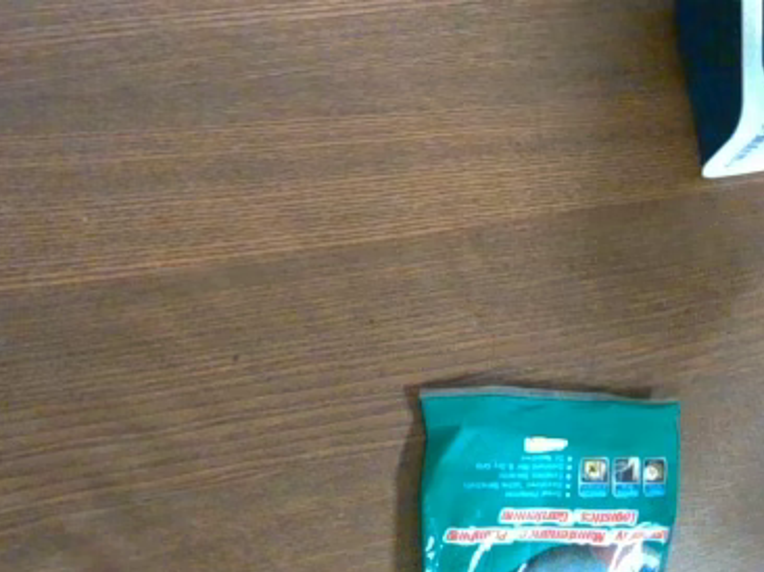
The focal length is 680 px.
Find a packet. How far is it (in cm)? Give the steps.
Location: (550, 466)
Opposite edges: (424, 569), (662, 569)
Size in pixels = 662 − 424 = 238 px
True size ≈ 12.4 cm
Depth = focal length × true size / size in pixels = 680 × 12.4 / 238 = 35.4 cm
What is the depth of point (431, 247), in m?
0.353
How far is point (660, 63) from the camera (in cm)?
39.2
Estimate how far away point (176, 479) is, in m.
0.316
